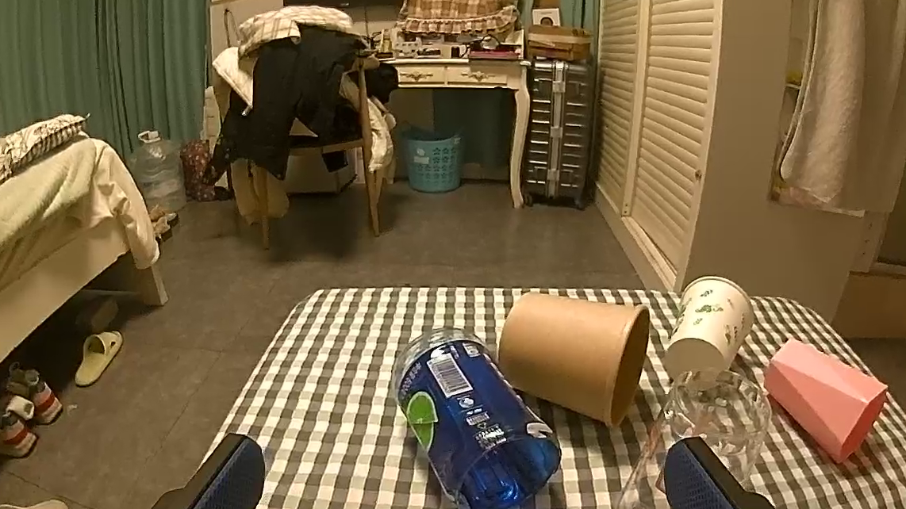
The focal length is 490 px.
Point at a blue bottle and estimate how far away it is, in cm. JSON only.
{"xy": [474, 425], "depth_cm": 24.4}
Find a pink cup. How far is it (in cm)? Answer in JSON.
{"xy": [827, 399], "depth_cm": 27.2}
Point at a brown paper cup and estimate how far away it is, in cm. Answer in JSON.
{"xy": [573, 355], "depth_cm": 29.9}
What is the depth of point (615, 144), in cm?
201.8
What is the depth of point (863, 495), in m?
0.24
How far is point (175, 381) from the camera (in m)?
1.11
